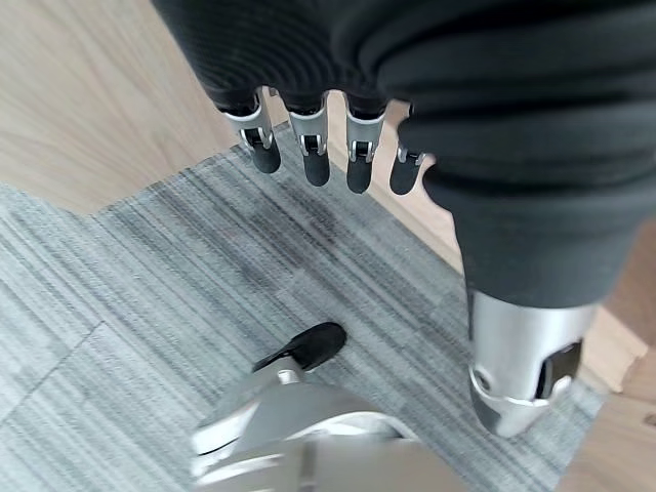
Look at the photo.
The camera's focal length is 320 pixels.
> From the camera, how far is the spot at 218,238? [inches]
24 in, roughly.
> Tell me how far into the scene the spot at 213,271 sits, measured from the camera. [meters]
The depth is 0.60 m.
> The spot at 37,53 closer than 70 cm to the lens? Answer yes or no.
yes
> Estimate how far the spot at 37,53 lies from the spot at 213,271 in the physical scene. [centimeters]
Roughly 37 cm.
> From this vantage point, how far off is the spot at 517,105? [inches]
Estimated at 2 in.
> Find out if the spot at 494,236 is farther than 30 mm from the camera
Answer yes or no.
yes
